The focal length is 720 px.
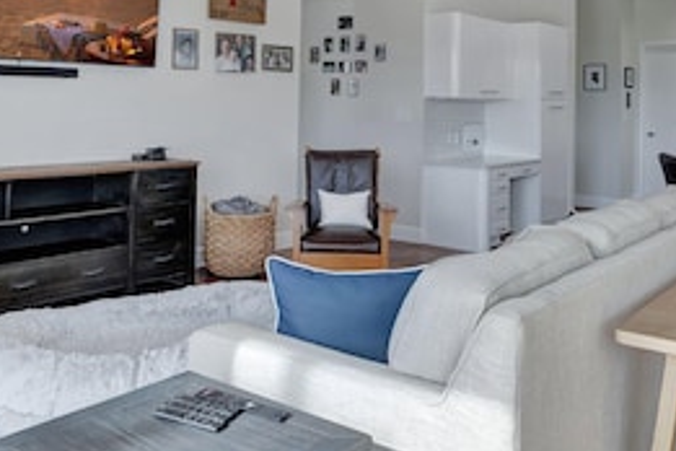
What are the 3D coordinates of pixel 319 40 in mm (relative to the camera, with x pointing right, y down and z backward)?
(-178, -1898, -7131)

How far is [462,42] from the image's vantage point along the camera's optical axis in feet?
20.6

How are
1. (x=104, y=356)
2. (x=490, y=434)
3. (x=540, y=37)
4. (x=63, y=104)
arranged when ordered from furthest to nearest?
(x=540, y=37), (x=63, y=104), (x=104, y=356), (x=490, y=434)

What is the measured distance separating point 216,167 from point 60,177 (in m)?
1.51

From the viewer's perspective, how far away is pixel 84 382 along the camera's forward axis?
2813mm

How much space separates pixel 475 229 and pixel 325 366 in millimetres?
4777

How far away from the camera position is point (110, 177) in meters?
4.58

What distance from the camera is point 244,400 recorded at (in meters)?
1.57

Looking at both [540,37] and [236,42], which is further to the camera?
[540,37]

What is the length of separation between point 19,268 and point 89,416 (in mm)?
2844

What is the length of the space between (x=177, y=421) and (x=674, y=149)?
830cm

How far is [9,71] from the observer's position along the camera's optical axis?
4.33 m

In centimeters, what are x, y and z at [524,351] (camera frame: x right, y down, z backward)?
(36, 23, -141)

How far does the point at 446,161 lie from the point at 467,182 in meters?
0.39

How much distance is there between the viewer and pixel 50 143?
182 inches

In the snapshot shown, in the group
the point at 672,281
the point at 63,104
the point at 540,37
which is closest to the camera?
the point at 672,281

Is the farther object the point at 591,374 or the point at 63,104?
the point at 63,104

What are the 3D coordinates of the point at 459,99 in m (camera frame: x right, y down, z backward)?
(1.19, -1.25, -6.89)

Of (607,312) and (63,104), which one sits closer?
(607,312)

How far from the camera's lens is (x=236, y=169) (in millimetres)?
5758

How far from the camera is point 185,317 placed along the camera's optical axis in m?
3.84

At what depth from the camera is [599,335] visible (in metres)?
1.76

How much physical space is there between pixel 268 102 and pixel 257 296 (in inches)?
87.1
